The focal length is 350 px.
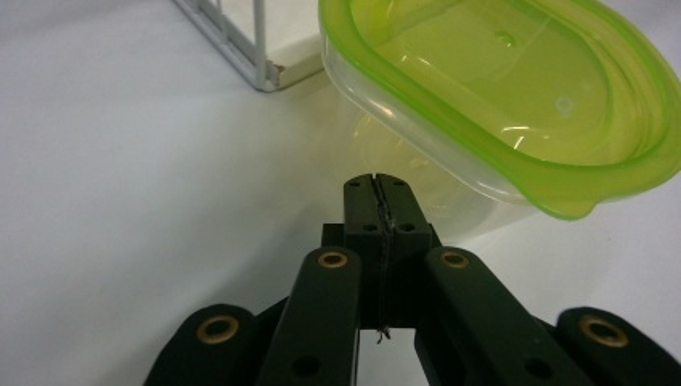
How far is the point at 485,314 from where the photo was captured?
57 millimetres

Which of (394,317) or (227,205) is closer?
(394,317)

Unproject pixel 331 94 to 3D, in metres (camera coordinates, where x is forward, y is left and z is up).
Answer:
(0.158, 0.004, 0.045)

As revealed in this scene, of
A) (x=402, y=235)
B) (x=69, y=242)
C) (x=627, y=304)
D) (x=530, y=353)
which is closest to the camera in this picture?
(x=530, y=353)

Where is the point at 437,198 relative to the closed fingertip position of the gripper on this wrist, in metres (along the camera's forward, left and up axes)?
(0.018, -0.027, 0.005)

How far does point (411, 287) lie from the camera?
0.079m

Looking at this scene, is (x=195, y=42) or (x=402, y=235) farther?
(x=195, y=42)

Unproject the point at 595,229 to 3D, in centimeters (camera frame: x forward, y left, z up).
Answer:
(14.7, -10.8, -1.5)

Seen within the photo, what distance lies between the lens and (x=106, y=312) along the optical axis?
10.3 centimetres

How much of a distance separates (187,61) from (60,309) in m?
0.106

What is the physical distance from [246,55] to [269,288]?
3.92 inches

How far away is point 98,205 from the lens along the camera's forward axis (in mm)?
118

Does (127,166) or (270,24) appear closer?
(127,166)

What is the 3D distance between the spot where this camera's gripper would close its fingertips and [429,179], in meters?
0.035

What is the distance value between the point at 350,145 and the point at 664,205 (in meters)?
0.149

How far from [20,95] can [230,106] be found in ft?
0.253

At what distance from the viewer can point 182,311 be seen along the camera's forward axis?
0.107 m

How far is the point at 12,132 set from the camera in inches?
4.90

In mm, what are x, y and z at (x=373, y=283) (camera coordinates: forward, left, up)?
(79, -7, -20)

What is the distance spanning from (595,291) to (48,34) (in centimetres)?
24.5

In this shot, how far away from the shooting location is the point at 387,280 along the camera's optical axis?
79mm

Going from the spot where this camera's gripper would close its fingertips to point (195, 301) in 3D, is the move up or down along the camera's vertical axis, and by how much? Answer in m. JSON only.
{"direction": "down", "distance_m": 0.026}

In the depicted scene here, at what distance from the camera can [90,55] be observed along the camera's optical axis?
0.145 metres

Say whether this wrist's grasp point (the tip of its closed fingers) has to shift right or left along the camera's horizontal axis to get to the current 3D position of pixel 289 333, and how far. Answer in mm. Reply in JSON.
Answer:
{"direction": "left", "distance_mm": 17}

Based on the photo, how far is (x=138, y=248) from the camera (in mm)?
113

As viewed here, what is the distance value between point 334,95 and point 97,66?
0.327 ft

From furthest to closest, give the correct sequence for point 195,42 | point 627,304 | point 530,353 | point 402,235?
point 195,42
point 627,304
point 402,235
point 530,353
